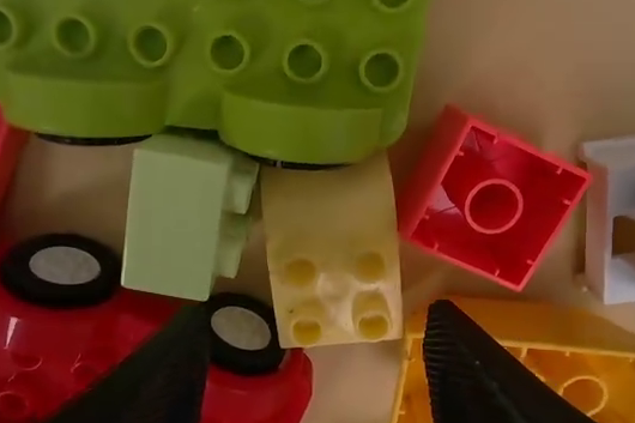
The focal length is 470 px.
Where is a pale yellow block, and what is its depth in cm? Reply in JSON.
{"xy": [336, 257], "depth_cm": 11.8}
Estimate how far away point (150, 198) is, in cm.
10.5
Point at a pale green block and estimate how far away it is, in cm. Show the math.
Location: (171, 216)
Edges: (171, 296), (200, 140)
Size in pixels = sqrt((200 - 171)^2 + (296 - 140)^2) = 159 px
Real size ≈ 3.7 cm
Distance from the camera = focal length * real size / size in pixels = 470 * 3.7 / 159 = 10.9 cm
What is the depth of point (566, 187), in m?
0.111
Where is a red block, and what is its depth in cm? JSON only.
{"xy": [496, 204], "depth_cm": 11.6}
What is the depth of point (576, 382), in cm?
12.9
